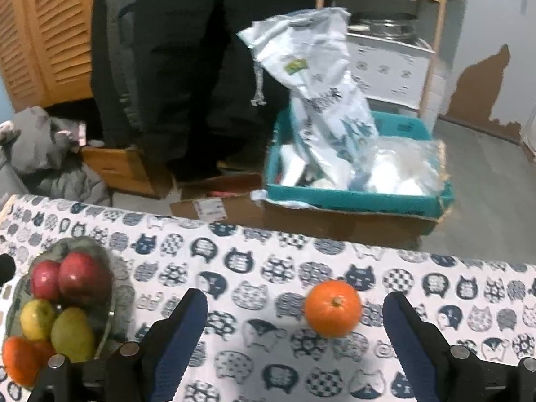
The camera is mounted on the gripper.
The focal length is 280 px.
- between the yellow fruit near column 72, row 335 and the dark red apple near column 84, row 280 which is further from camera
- the dark red apple
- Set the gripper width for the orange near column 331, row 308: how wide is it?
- about 60 millimetres
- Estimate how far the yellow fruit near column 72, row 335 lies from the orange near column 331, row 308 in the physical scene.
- about 297 millimetres
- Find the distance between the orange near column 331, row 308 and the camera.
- about 268 millimetres
